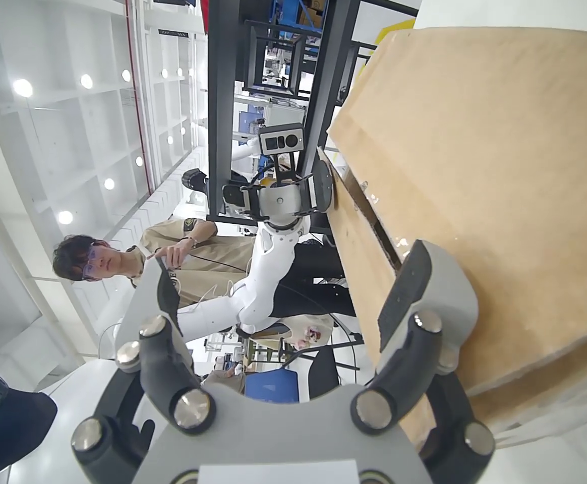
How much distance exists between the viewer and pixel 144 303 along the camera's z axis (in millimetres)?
89

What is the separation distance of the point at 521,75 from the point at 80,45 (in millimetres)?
5557

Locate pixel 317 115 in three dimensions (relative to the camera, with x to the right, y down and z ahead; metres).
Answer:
(0.079, -0.432, 0.826)

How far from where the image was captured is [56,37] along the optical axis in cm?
296.0

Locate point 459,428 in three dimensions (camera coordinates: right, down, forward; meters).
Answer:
(0.045, 0.051, 0.064)

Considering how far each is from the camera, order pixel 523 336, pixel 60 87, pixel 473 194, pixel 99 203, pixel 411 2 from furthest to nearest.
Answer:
pixel 99 203
pixel 60 87
pixel 411 2
pixel 473 194
pixel 523 336

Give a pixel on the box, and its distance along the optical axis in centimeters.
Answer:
[484, 167], 9.3 centimeters

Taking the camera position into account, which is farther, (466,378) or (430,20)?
(430,20)

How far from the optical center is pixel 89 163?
400.9 centimetres

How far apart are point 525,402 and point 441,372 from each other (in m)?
0.026

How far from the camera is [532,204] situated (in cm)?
7.4

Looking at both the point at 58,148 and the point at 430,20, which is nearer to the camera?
the point at 430,20

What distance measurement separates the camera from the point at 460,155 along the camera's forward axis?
0.348 ft

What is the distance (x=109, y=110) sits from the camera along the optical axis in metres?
4.199

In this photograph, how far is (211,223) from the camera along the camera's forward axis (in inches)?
43.19

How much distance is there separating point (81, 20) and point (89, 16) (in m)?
0.183

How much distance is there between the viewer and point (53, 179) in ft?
11.180
